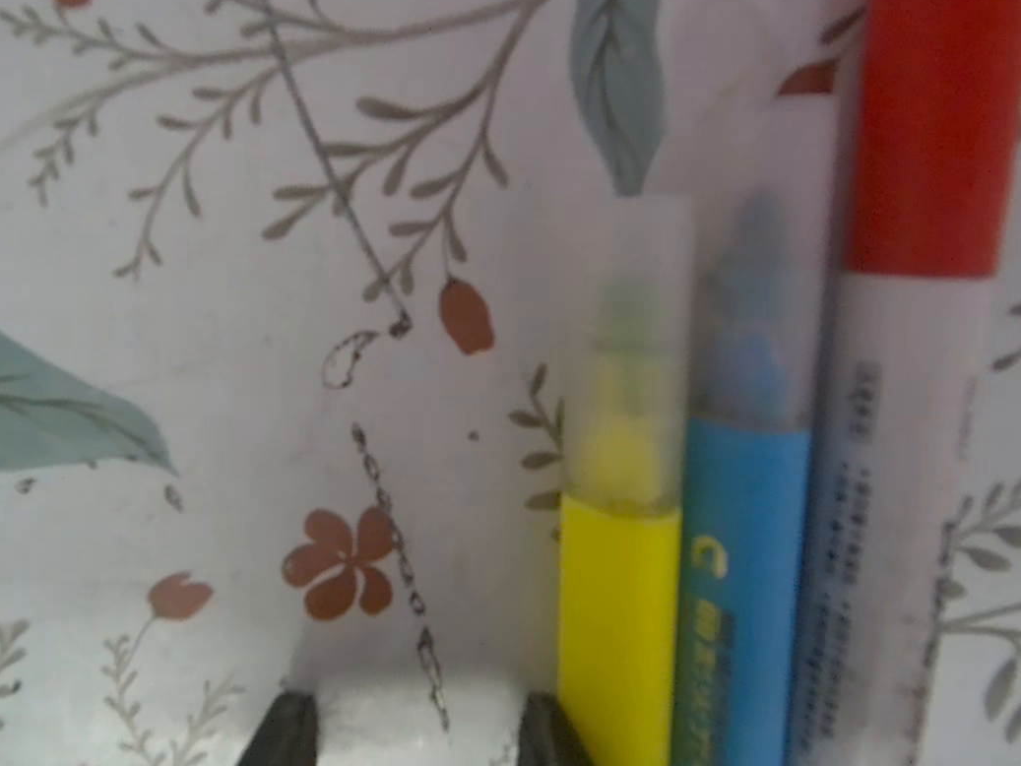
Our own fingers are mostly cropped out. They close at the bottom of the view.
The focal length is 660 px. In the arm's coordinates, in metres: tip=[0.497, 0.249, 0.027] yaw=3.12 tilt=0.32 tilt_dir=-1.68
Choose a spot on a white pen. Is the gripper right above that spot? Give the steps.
White pen: pixel (904, 498)
Where the gripper would land: (409, 713)
Offset right in the image ≈ 0.059 m
Offset up in the image ≈ 0.036 m
Image right, in the arm's axes = (cos(yaw), sin(yaw)) = (cos(3.12), sin(3.12)) = (-1.000, 0.022)
Image up, in the arm's axes = (-sin(yaw), cos(yaw)) = (-0.022, -1.000)
Move = offset right × image right + offset up × image up = 0.059 × (-1.000, 0.022) + 0.036 × (-0.022, -1.000) = (-0.060, -0.035) m
Target = tip + move = (0.497, 0.249) + (-0.060, -0.035) = (0.437, 0.214) m
Distance to move = √((-0.060)² + (-0.035)²) = 0.069 m
Lined up (within 0.02 m)? 0.069 ≥ 0.02, so no
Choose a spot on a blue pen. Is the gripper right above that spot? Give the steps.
Blue pen: pixel (741, 600)
Where the gripper would land: (409, 713)
Offset right in the image ≈ 0.040 m
Offset up in the image ≈ 0.024 m
Image right, in the arm's axes = (cos(yaw), sin(yaw)) = (cos(3.12), sin(3.12)) = (-1.000, 0.022)
Image up, in the arm's axes = (-sin(yaw), cos(yaw)) = (-0.022, -1.000)
Move = offset right × image right + offset up × image up = 0.040 × (-1.000, 0.022) + 0.024 × (-0.022, -1.000) = (-0.041, -0.023) m
Target = tip + move = (0.497, 0.249) + (-0.041, -0.023) = (0.456, 0.226) m
Distance to move = √((-0.041)² + (-0.023)²) = 0.047 m
Lined up (within 0.02 m)? 0.047 ≥ 0.02, so no
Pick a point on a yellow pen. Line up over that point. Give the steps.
Yellow pen: pixel (618, 600)
Where the gripper would land: (409, 713)
Offset right in the image ≈ 0.027 m
Offset up in the image ≈ 0.023 m
Image right, in the arm's axes = (cos(yaw), sin(yaw)) = (cos(3.12), sin(3.12)) = (-1.000, 0.022)
Image up, in the arm's axes = (-sin(yaw), cos(yaw)) = (-0.022, -1.000)
Move = offset right × image right + offset up × image up = 0.027 × (-1.000, 0.022) + 0.023 × (-0.022, -1.000) = (-0.028, -0.022) m
Target = tip + move = (0.497, 0.249) + (-0.028, -0.022) = (0.469, 0.227) m
Distance to move = √((-0.028)² + (-0.022)²) = 0.036 m
Lined up before the move (within 0.02 m)? 0.036 ≥ 0.02, so no
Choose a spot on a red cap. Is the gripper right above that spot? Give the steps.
Red cap: pixel (951, 78)
Where the gripper would land: (409, 713)
Offset right in the image ≈ 0.058 m
Offset up in the image ≈ 0.081 m
Image right, in the arm's axes = (cos(yaw), sin(yaw)) = (cos(3.12), sin(3.12)) = (-1.000, 0.022)
Image up, in the arm's axes = (-sin(yaw), cos(yaw)) = (-0.022, -1.000)
Move = offset right × image right + offset up × image up = 0.058 × (-1.000, 0.022) + 0.081 × (-0.022, -1.000) = (-0.060, -0.080) m
Target = tip + move = (0.497, 0.249) + (-0.060, -0.080) = (0.437, 0.169) m
Distance to move = √((-0.060)² + (-0.080)²) = 0.100 m
Lined up (within 0.02 m)? 0.100 ≥ 0.02, so no
